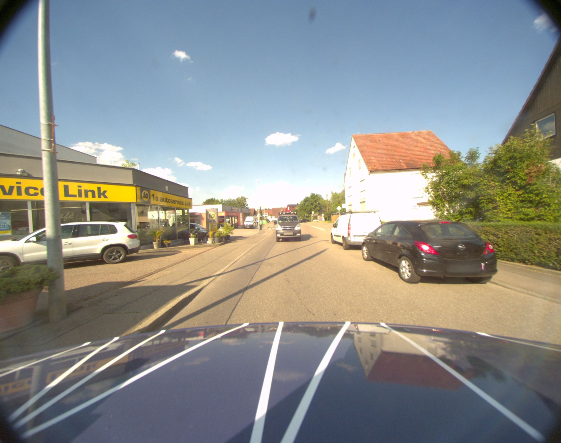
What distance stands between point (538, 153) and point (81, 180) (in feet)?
53.6

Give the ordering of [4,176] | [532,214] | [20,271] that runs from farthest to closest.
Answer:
1. [4,176]
2. [20,271]
3. [532,214]

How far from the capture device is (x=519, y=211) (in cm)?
585

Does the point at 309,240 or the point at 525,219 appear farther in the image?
the point at 309,240

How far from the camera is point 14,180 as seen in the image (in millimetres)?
7230

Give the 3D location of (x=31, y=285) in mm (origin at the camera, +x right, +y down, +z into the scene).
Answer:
(-3364, 831, 2655)

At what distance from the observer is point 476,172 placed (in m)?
7.01

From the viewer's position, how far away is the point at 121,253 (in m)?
7.62

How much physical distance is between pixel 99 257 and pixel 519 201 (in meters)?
14.1

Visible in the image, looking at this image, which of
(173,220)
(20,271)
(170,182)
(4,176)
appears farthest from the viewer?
(173,220)

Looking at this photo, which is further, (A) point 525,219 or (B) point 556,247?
(A) point 525,219

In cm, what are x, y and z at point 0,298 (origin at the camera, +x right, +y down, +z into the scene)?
(-330, 88, 231)

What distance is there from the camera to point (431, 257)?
415 cm

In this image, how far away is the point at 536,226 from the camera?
5.40m

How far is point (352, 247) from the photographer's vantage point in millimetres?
11135

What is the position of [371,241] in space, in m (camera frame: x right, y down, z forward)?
(2.93, 0.59, 6.45)

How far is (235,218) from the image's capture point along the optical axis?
3847 cm

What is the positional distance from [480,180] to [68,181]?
16.0 m

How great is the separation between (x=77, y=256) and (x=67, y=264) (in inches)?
12.7

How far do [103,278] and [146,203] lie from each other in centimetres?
547

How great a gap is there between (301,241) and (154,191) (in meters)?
9.94

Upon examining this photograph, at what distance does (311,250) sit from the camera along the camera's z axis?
10101 mm
